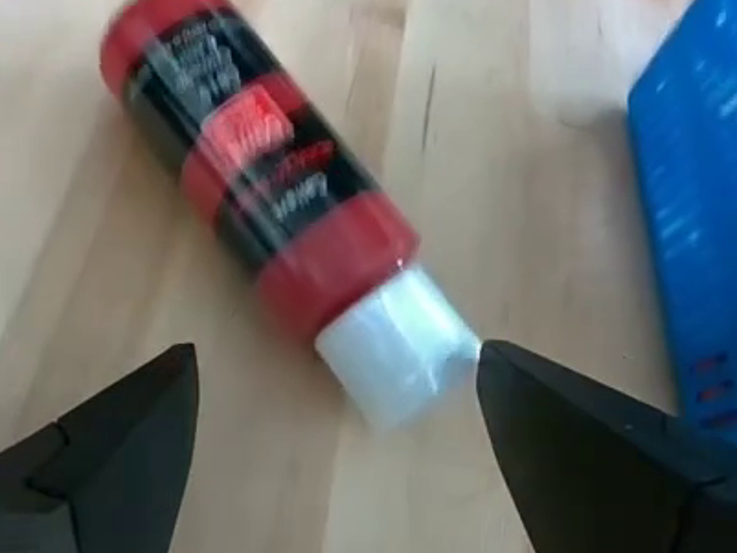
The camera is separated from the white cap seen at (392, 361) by 4.2 inches.
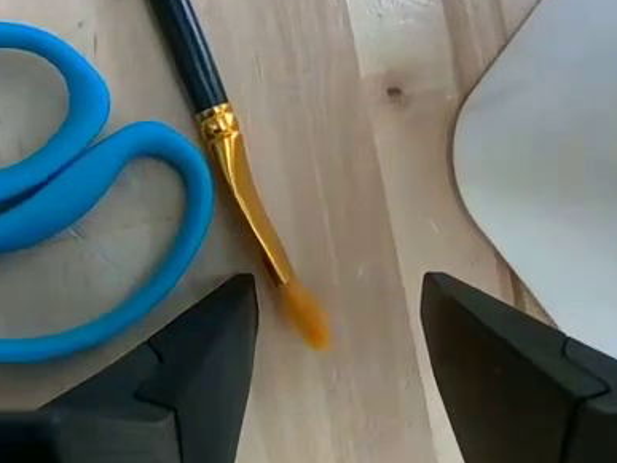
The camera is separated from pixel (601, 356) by 2.9 inches.
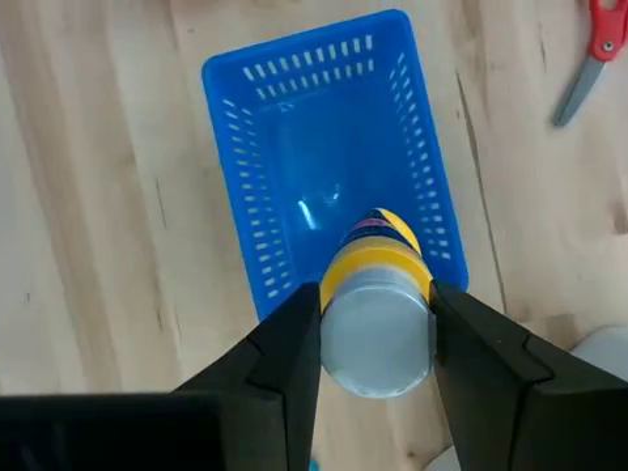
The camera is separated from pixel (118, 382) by 12.1 inches.
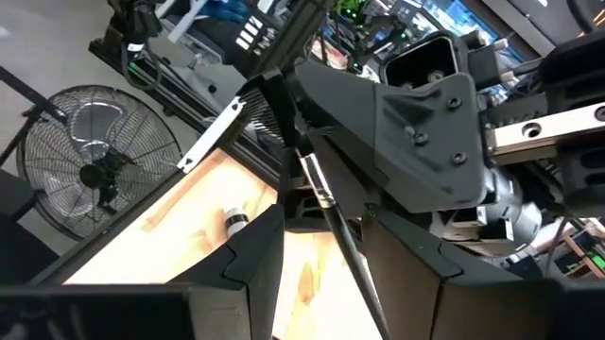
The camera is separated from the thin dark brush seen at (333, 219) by 4.4 inches.
